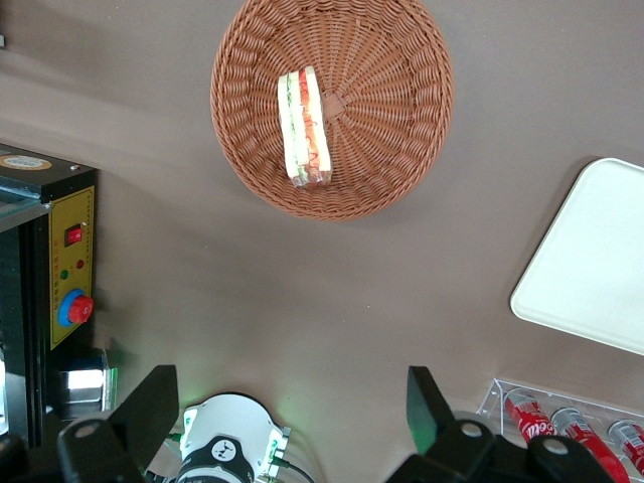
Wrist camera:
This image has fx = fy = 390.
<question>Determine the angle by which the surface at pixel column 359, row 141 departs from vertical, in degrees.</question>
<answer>87 degrees</answer>
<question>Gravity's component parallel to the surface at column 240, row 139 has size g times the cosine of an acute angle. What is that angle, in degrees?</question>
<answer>26 degrees</answer>
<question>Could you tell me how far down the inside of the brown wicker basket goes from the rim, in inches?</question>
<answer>1.7 in</answer>
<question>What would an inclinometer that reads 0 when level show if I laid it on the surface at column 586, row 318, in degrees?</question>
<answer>0 degrees</answer>
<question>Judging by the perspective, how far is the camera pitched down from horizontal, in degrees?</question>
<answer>68 degrees</answer>
